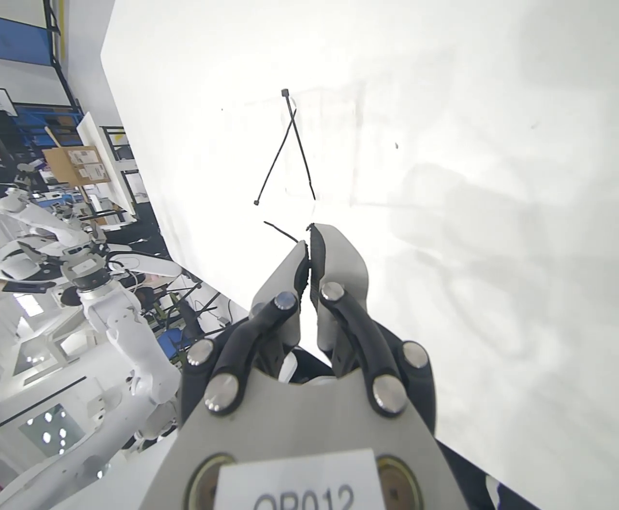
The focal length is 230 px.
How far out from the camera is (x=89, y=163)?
1.40 m

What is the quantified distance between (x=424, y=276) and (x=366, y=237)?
0.06 m

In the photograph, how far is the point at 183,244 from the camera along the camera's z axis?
23.96 inches

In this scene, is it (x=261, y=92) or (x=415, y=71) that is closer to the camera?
(x=415, y=71)

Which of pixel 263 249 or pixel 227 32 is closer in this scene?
pixel 227 32

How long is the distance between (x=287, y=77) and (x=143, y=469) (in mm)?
698

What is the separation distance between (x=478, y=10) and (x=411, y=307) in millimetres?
197

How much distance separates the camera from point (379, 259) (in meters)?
0.20

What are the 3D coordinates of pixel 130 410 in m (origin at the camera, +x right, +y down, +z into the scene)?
(-0.527, 0.478, 0.604)

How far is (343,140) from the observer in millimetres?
187

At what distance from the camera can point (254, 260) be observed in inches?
14.27

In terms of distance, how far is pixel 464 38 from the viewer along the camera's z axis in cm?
11.9

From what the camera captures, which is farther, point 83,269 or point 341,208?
point 83,269

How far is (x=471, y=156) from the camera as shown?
0.13 meters

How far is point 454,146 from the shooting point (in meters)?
0.14

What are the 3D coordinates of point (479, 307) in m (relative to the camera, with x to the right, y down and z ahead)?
(0.119, 0.047, 0.158)

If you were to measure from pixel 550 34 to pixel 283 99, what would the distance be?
7.28 inches
